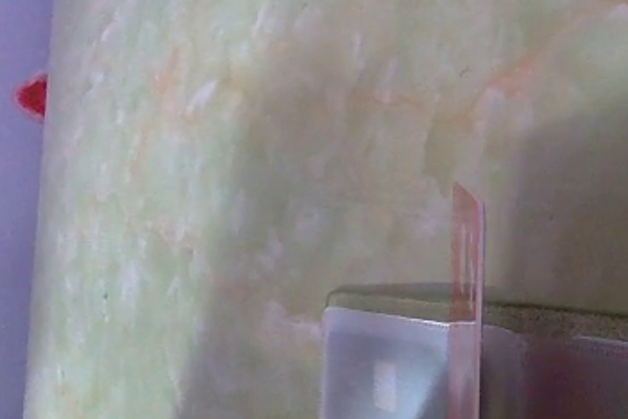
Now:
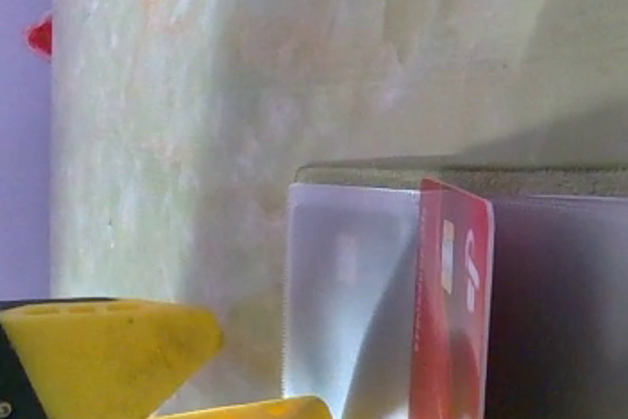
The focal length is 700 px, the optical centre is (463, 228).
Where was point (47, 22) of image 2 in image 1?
[41, 81]
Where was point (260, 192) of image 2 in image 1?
[283, 293]
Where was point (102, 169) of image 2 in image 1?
[100, 241]
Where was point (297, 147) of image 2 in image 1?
[327, 256]
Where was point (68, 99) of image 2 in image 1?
[62, 165]
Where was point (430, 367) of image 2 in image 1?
out of view
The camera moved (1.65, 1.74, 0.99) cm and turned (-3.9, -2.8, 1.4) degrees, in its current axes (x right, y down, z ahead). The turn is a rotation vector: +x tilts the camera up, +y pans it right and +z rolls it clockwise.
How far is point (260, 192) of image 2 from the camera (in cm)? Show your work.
In image 1: (283, 293)
Lens distortion: small
Without the rotation = (283, 293) rotated by (3.9, 2.8, -1.4) degrees = (321, 249)
Parallax in x = 321 - 260 = 61 px
Pixels from centre = 321 - 463 = -142 px
Depth = (focal length * move right - pixels from centre * move ahead) / parallax = (700 * 1.65 - (-142) * 0.99) / 61 = (1155 - (-140.58)) / 61 = 1295.58 / 61 = 21.2 cm
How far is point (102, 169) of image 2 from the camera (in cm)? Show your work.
In image 1: (100, 241)
Lens distortion: small
Without the rotation = (100, 241) rotated by (3.9, 2.8, -1.4) degrees = (142, 202)
Parallax in x = 142 - 102 = 40 px
Pixels from centre = 142 - 463 = -321 px
Depth = (focal length * move right - pixels from centre * move ahead) / parallax = (700 * 1.65 - (-321) * 0.99) / 40 = (1155 - (-317.79)) / 40 = 1472.79 / 40 = 36.8 cm
